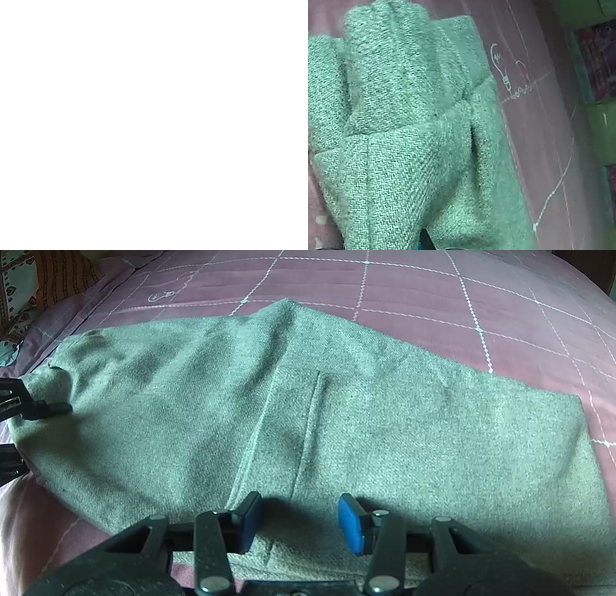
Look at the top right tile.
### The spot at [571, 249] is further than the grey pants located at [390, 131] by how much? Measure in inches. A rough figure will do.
13

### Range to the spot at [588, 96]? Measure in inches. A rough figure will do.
66

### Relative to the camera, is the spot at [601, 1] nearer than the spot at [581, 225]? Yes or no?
no

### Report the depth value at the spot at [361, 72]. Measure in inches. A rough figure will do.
5

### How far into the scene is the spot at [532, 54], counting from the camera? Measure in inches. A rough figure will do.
18

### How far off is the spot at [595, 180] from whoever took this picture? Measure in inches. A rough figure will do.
39

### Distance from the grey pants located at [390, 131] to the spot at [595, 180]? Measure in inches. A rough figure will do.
39

